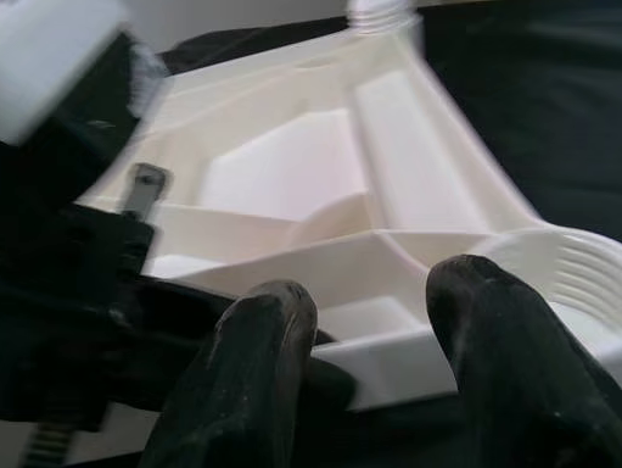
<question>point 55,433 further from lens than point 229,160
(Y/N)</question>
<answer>N</answer>
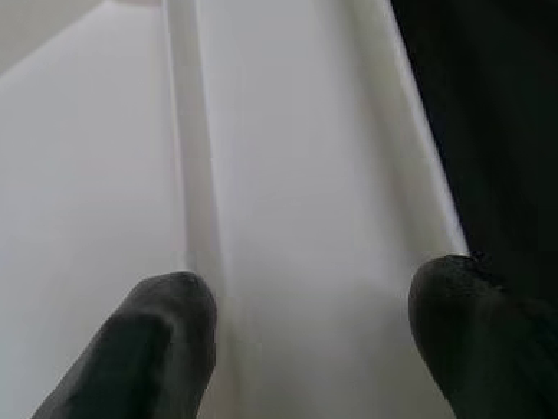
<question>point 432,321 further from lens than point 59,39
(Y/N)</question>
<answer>N</answer>
